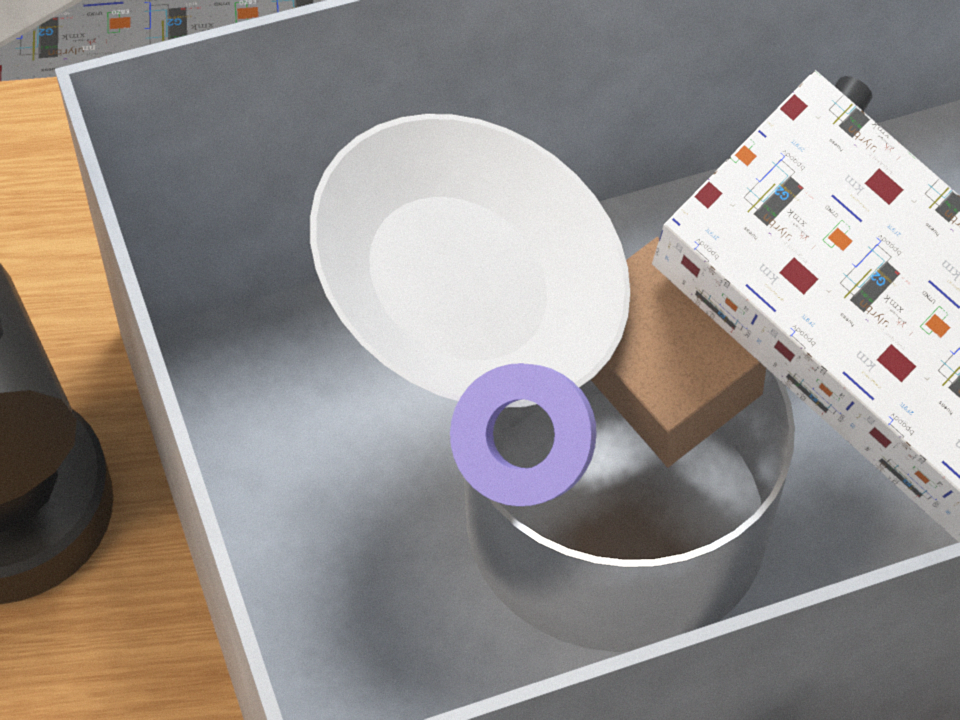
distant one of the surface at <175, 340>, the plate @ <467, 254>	surface at <175, 340>
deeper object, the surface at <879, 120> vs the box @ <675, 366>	surface at <879, 120>
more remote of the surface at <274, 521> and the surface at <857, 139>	surface at <274, 521>
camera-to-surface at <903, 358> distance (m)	0.911
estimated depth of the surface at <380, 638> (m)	1.046
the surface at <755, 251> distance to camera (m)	0.923
